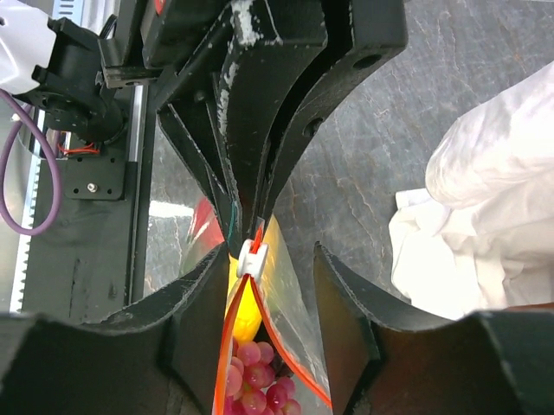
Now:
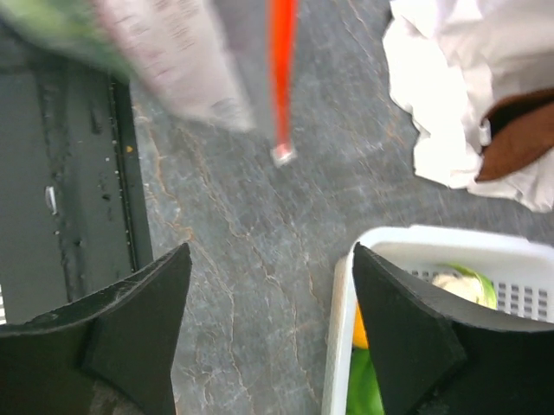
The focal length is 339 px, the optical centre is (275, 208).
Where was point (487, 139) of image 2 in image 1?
hidden
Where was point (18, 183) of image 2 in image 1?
hidden
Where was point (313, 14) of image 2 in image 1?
[320, 199]
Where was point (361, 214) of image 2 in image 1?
hidden
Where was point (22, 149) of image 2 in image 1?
[52, 308]
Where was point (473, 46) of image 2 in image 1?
[489, 234]
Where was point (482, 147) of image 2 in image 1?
hidden
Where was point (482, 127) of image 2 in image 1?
hidden
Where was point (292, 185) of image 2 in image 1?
hidden
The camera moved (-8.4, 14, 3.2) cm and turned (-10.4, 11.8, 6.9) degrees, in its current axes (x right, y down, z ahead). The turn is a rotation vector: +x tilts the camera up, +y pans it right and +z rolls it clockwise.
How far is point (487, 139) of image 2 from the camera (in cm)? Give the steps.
In image 1: hidden, so can't triangulate
Depth by eye ~ 40.2 cm
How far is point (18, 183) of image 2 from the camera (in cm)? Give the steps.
In image 1: hidden, so can't triangulate
Depth by eye ~ 31.2 cm
